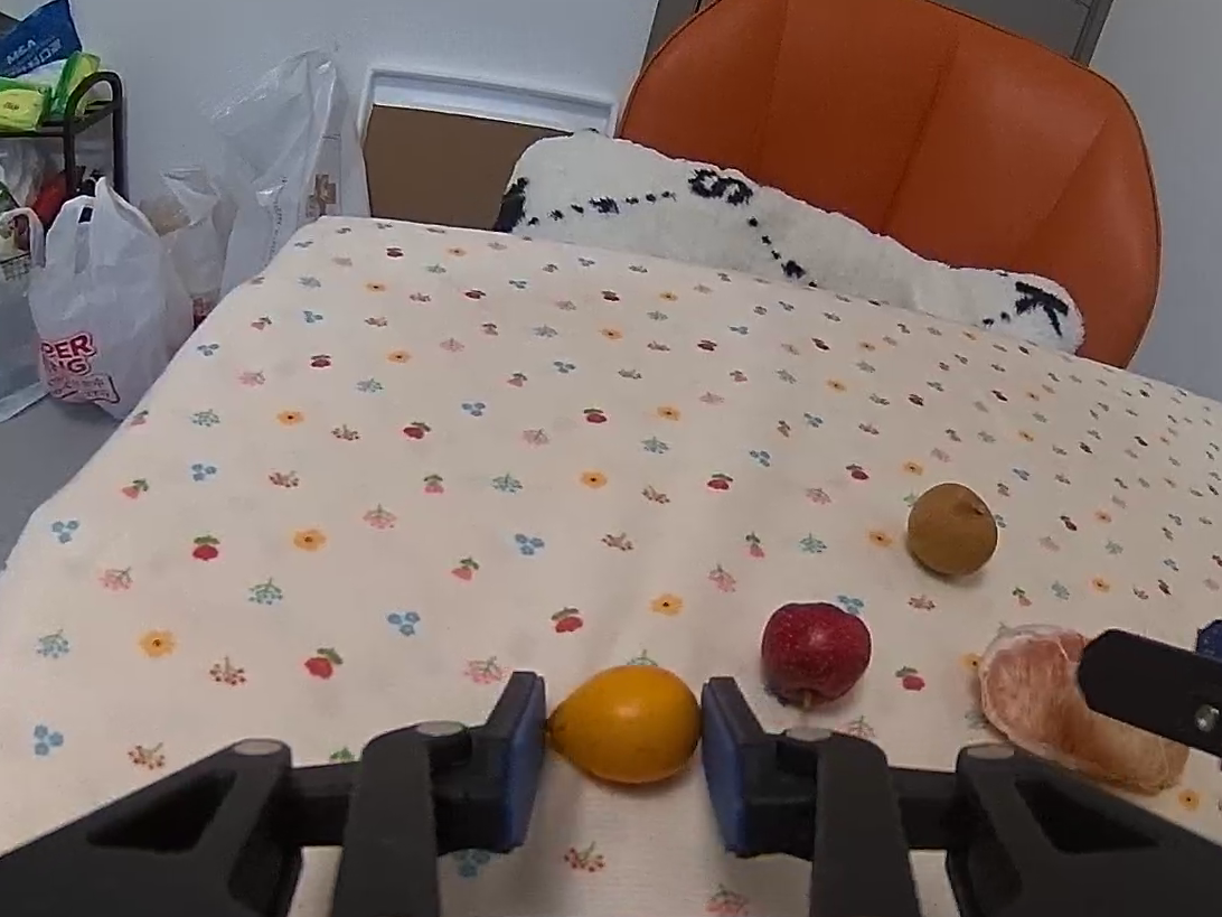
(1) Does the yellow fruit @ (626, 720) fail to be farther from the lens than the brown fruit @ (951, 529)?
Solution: Yes
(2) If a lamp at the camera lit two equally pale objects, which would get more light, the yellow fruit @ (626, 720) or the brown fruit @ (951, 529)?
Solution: The yellow fruit
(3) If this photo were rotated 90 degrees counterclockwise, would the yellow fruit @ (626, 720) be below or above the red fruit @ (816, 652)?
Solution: Below
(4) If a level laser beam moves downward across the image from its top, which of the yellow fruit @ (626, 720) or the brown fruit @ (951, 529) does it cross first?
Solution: The brown fruit
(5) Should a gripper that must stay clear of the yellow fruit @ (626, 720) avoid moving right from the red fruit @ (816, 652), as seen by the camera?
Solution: No
